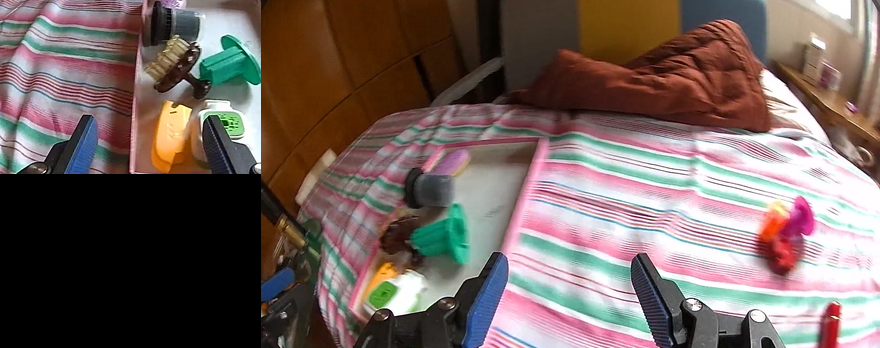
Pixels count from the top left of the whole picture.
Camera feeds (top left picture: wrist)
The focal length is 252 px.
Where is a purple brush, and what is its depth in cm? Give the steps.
Location: (174, 1)
Edge pixels: (158, 0), (185, 0)
Size in pixels = 185 - 158 = 27 px
Real size ≈ 4.2 cm
Depth = focal length × real size / size in pixels = 252 × 4.2 / 27 = 39.2 cm
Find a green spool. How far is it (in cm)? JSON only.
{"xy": [231, 64], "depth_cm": 26.5}
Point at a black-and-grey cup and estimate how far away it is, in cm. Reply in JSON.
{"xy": [176, 25], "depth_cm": 30.4}
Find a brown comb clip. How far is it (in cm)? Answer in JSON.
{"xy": [176, 66], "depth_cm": 24.0}
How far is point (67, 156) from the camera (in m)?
0.078
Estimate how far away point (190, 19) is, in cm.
31.0
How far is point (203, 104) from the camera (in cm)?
26.4
